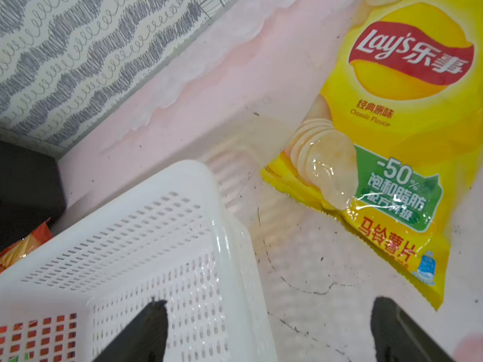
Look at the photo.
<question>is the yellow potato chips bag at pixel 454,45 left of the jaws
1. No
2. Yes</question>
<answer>1</answer>
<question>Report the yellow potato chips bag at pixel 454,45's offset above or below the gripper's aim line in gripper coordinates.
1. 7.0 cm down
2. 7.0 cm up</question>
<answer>2</answer>
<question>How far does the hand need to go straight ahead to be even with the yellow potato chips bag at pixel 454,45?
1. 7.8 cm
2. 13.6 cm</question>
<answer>2</answer>
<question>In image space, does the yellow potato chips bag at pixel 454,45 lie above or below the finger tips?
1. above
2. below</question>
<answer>1</answer>
